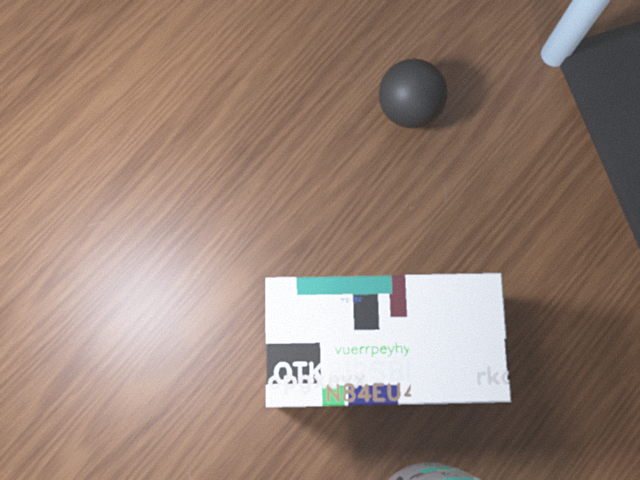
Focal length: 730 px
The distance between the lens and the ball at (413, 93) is 43.7 centimetres.
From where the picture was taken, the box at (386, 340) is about 37.3 centimetres away.
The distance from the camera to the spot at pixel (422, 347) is 37.2 centimetres.
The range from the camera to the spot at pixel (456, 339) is 37.3 centimetres.
